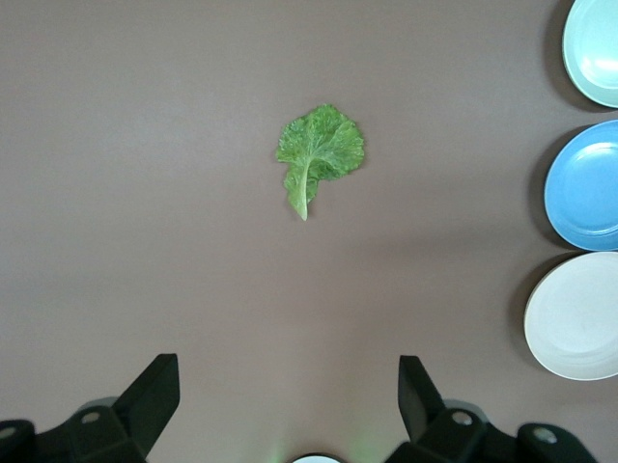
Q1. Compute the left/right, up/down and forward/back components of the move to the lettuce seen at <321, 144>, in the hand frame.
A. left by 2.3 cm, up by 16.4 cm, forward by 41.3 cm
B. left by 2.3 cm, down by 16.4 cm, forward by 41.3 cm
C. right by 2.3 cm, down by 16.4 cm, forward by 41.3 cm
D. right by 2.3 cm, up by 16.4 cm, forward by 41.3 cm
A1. D

